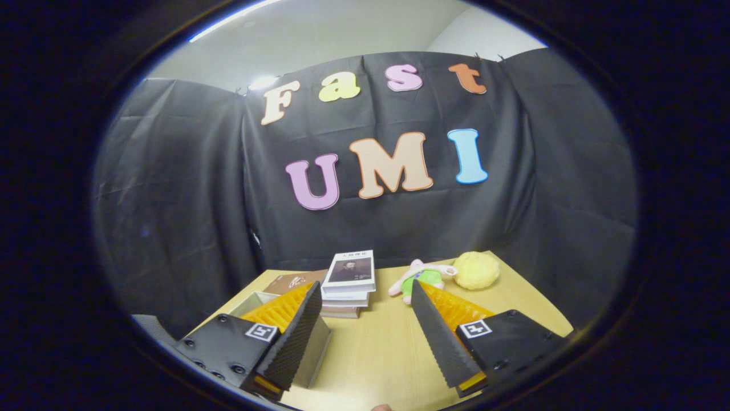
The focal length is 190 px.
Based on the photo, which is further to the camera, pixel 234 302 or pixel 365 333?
pixel 234 302

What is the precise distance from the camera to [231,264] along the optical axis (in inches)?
30.59

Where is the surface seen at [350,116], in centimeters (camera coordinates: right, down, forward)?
(-10.6, -58.6, 87.1)

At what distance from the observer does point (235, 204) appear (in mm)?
854

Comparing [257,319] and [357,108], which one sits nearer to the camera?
[257,319]

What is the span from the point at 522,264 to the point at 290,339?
121.1cm

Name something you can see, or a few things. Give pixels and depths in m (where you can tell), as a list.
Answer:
- small plush toy (406, 285): 0.541 m
- wooden table (376, 354)
- yellow fuzzy ball (476, 270): 0.506 m

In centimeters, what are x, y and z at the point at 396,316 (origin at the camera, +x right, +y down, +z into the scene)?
(7.8, 36.1, 48.4)

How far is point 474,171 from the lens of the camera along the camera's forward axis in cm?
81.3

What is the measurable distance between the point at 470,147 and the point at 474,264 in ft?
2.137

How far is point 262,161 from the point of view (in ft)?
3.088

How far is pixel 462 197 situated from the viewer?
2.811ft

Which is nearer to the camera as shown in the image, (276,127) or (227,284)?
(227,284)

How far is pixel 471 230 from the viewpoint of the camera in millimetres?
850

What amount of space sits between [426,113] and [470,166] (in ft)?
1.262

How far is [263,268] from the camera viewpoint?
99.0 centimetres

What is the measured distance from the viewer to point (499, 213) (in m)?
0.791

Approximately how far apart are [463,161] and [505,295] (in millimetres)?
715
